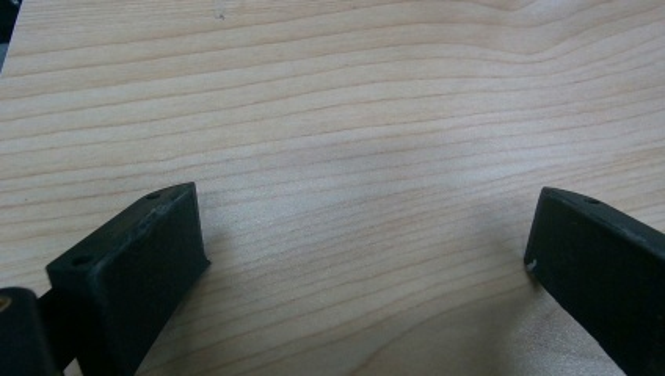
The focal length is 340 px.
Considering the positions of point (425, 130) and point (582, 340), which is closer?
point (582, 340)

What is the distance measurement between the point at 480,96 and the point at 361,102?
1.72 inches

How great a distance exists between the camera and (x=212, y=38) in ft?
0.434

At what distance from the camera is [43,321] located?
0.049 meters

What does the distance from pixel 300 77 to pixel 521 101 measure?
81 millimetres

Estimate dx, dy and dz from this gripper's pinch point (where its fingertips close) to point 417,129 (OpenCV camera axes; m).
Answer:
(0.019, -0.027, 0.004)

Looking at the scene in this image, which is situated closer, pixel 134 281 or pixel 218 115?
pixel 134 281

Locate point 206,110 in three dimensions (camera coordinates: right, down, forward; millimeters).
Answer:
(-43, -27, 118)

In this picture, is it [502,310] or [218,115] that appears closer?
[502,310]

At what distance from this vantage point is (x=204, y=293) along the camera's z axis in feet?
0.305

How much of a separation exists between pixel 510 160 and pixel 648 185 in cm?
4.5

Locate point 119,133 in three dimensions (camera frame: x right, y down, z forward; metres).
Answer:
(-0.071, -0.018, 0.113)

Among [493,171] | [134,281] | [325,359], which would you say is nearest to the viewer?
[134,281]

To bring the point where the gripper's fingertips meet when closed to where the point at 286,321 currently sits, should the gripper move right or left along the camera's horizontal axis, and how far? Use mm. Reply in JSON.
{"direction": "left", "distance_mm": 23}

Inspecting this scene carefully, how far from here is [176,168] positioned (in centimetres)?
10.8

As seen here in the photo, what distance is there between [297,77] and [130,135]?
60mm

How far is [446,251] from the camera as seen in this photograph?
9.9 cm

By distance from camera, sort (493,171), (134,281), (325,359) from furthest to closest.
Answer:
(493,171) → (325,359) → (134,281)

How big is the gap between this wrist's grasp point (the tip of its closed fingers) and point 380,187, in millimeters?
10

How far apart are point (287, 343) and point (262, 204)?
0.040 m

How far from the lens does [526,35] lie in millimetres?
136

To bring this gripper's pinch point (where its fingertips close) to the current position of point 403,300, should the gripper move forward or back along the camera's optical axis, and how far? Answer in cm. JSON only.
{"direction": "back", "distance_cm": 2.0}

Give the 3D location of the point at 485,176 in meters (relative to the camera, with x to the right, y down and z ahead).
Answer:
(0.050, -0.004, 0.109)

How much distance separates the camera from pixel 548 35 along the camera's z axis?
0.136m

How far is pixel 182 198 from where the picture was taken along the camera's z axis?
0.253 feet

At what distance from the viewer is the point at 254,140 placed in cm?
11.3

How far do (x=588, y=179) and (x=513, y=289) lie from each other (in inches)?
1.87
